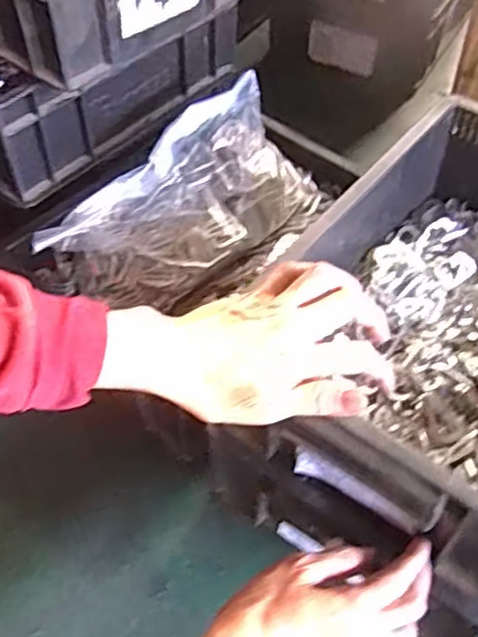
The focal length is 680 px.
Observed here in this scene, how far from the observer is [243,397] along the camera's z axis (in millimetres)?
379

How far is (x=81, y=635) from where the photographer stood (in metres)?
0.527

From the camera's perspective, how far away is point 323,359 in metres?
0.399

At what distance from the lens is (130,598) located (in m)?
0.546

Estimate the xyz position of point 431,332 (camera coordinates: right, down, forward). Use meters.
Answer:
(0.152, 0.012, 0.530)

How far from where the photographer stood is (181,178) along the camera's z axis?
27.06 inches

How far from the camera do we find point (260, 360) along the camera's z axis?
38.6 centimetres

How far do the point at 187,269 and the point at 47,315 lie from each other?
280 mm

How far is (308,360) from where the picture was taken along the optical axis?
0.396 m

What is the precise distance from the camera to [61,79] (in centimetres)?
59.1

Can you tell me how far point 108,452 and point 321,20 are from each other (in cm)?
76.2

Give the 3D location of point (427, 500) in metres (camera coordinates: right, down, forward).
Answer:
(0.106, 0.103, 0.374)

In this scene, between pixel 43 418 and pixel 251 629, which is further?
pixel 43 418

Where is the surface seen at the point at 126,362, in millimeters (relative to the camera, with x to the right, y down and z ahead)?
(-62, 25, 377)

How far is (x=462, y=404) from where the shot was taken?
1.636ft

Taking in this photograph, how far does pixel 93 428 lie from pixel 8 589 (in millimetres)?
151

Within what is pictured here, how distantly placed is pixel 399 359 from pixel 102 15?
37.8cm

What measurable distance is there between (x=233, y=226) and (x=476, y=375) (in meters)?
0.263

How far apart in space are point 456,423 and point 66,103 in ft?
1.489
